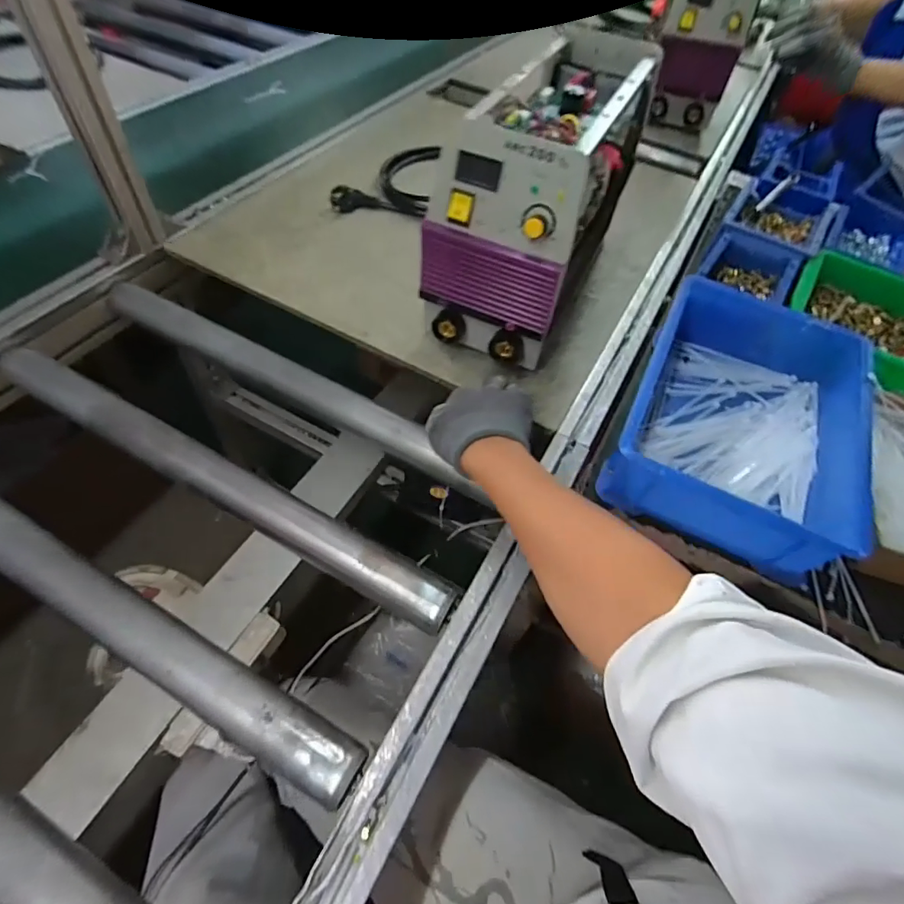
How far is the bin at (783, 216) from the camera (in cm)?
72.8
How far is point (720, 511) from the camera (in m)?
0.48
